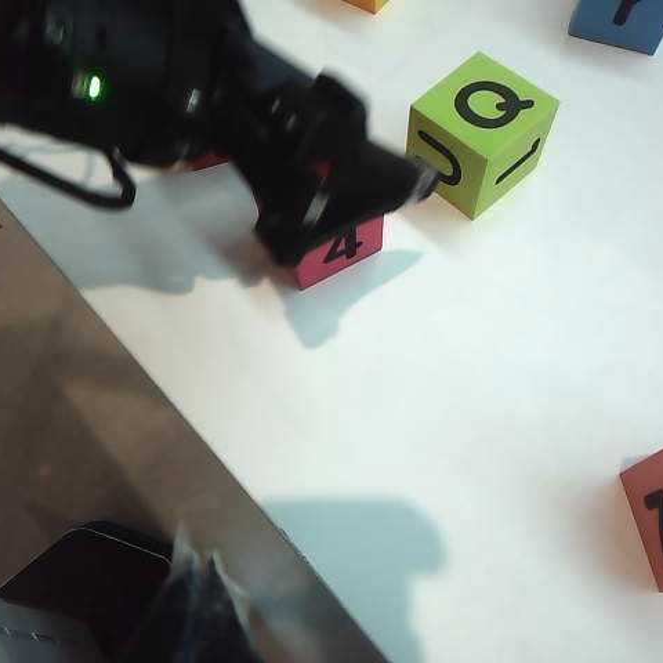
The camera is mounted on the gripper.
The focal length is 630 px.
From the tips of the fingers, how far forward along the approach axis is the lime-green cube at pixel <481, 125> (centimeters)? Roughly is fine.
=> 26 cm
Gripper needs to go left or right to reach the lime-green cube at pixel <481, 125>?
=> Right
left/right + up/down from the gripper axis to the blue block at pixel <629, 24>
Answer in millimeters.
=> 216 mm to the right, 43 mm up
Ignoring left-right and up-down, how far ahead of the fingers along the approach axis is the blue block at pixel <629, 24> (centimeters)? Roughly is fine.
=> 34 cm
